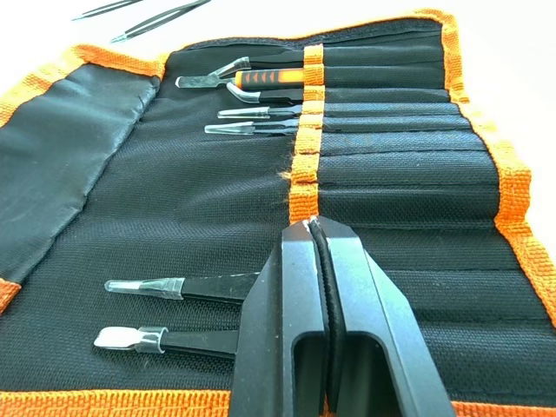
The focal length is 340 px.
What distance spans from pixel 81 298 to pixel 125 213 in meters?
0.035

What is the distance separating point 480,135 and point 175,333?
0.123 m

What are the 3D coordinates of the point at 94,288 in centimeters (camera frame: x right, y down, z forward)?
(-5.9, 2.7, 10.9)

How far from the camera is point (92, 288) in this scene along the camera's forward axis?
4.28 inches

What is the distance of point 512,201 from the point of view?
0.356 feet

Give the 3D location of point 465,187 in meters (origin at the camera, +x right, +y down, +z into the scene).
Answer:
(0.060, -0.006, 0.109)

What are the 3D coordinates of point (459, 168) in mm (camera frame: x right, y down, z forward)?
(60, -12, 112)

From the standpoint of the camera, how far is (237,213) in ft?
0.401

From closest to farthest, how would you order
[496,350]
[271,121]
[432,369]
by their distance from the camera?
[432,369]
[496,350]
[271,121]

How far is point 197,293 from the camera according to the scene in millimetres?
101

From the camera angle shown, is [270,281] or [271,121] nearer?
[270,281]

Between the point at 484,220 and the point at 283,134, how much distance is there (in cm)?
8.3

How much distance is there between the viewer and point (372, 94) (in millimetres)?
168

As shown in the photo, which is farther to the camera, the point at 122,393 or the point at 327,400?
the point at 122,393

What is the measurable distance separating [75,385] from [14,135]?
12.3 centimetres

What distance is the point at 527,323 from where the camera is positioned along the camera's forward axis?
88mm

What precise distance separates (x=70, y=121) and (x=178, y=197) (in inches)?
3.05

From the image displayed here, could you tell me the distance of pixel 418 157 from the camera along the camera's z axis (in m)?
0.120

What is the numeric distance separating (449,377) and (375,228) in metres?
0.047

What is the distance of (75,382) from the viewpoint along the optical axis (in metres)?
0.089

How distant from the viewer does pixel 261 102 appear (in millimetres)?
172

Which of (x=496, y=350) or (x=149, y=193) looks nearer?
(x=496, y=350)

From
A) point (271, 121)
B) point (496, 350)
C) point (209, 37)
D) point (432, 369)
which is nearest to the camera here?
point (432, 369)
